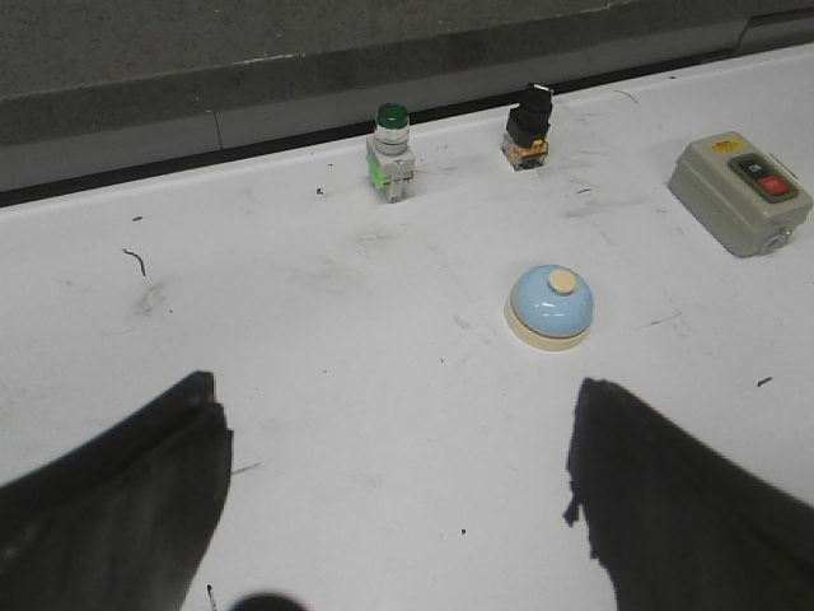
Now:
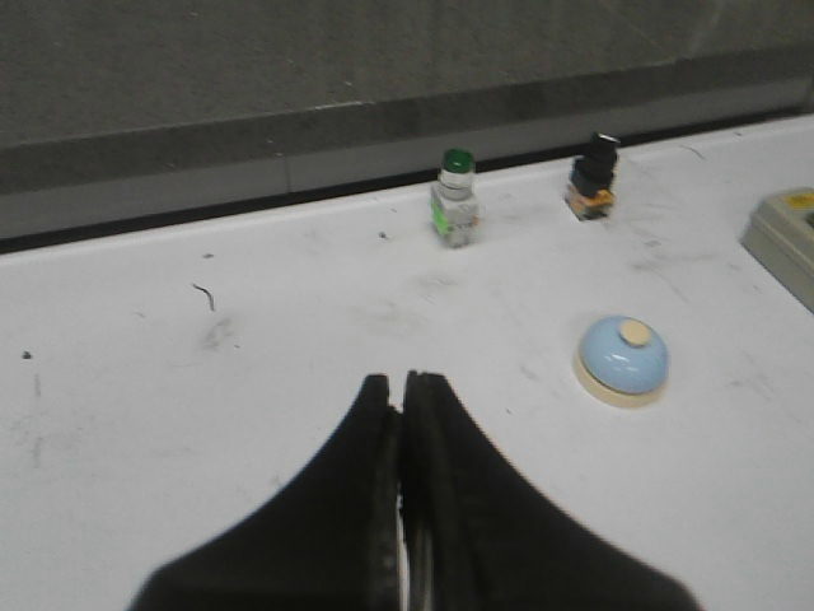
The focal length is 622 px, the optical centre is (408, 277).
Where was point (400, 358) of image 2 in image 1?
[336, 315]
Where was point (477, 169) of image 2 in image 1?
[414, 122]
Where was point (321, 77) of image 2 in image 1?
[247, 27]
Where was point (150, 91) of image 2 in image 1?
[67, 47]
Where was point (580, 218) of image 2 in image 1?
[516, 167]
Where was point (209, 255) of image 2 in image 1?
[138, 217]
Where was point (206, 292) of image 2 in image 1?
[137, 256]
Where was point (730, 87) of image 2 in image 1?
[663, 30]
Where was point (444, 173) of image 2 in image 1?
[379, 129]
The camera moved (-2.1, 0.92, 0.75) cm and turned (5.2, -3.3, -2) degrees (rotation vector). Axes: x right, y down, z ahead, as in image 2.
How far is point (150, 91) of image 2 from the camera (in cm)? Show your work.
Match in image 1: (67, 47)
Lens distortion: small
Corrected for the turn = (67, 47) rotated by (-5.2, 3.3, 2) degrees = (128, 104)
Parallax in x = 128 − 150 = -22 px
Pixels from centre = 128 − 408 = -280 px
Depth = (focal length × move right − pixels from centre × move ahead) / parallax = (622 × (-2.1) − (-280) × 0.75) / (-22) = (-1306.2 − (-210)) / (-22) = -1096.2 / (-22) = 49.8 cm
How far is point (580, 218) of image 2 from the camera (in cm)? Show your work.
Match in image 1: (516, 167)
Lens distortion: small
Corrected for the turn = (516, 167) rotated by (-5.2, 3.3, 2) degrees = (555, 228)
Parallax in x = 555 − 580 = -25 px
Pixels from centre = 555 − 408 = 147 px
Depth = (focal length × move right − pixels from centre × move ahead) / parallax = (622 × (-2.1) − 147 × 0.75) / (-25) = (-1306.2 − 110.25) / (-25) = -1416.45 / (-25) = 56.7 cm
